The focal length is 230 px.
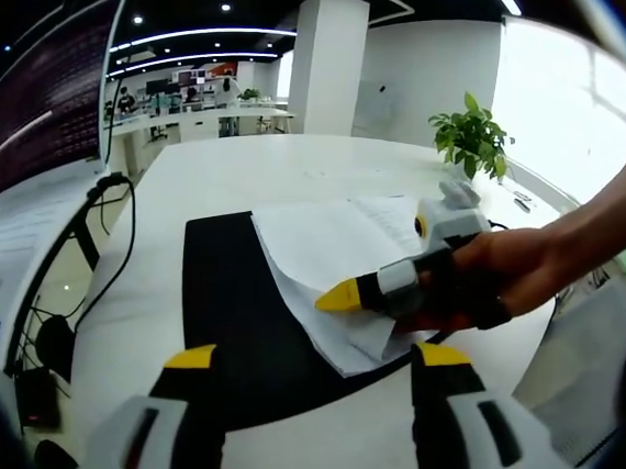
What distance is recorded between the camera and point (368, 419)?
0.14 m

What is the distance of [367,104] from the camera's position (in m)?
3.19

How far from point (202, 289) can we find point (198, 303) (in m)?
0.02

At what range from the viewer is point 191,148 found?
0.77 metres

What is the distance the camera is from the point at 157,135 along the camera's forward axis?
435.4 centimetres

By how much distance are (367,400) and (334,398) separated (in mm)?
29

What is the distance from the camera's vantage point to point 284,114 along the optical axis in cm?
225.0

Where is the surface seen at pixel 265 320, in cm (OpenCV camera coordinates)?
(-4.8, 8.5, 21.7)

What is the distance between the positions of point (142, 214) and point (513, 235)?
1.769 ft

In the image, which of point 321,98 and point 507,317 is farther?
point 321,98

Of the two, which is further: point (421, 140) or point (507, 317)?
point (421, 140)

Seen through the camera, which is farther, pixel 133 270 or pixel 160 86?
pixel 160 86

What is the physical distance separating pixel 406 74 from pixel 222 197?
3.27 m

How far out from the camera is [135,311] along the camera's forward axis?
0.635 ft

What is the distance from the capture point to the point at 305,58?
2.31 m

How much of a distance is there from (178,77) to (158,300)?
513.8 cm

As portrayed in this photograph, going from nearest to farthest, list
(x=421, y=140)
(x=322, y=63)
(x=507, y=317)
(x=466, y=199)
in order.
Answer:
(x=507, y=317) → (x=466, y=199) → (x=322, y=63) → (x=421, y=140)

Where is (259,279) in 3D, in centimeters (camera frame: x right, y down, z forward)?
(-6.3, 5.3, 26.4)

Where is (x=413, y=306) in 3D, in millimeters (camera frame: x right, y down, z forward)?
(88, 63, 182)

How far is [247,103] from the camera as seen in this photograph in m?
4.24

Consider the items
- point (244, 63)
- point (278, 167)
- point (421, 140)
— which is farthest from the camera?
point (244, 63)

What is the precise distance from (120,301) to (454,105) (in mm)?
3081

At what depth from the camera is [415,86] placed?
7.854 ft
